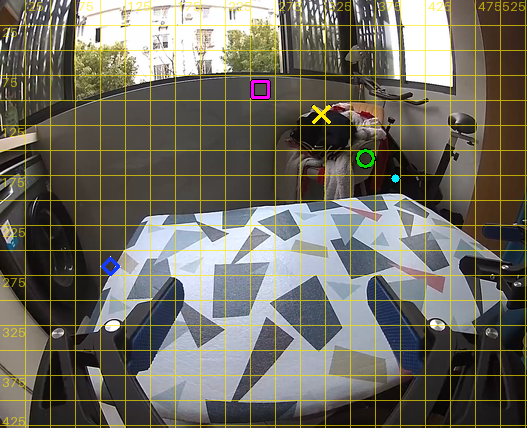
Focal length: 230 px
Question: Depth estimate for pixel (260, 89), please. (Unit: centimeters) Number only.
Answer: 121.5

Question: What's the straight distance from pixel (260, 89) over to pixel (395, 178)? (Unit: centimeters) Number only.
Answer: 105.6

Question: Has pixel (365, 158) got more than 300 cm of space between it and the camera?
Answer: No.

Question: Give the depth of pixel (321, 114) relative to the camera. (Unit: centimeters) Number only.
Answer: 126.4

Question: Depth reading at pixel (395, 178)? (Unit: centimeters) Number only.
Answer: 135.7

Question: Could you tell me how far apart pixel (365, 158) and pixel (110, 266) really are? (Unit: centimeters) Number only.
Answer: 156.2

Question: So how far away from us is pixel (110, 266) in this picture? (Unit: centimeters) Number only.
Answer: 107.7

